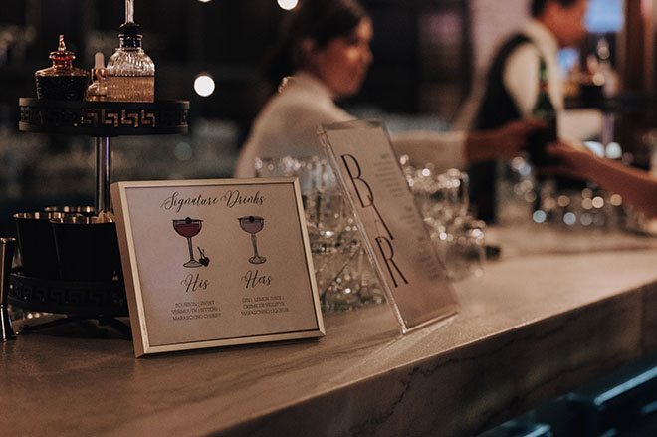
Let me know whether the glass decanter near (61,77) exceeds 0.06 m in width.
yep
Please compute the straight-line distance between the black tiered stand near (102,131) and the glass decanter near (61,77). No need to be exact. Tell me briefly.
Roughly 0.1 m in a straight line.
